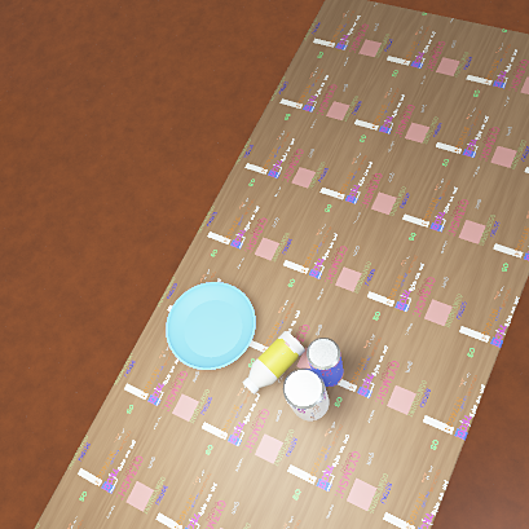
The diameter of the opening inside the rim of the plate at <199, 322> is 165 millimetres.
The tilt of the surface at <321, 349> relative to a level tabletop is 0°.
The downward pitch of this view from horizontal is 64°.
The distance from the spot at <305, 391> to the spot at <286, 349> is 121 millimetres.
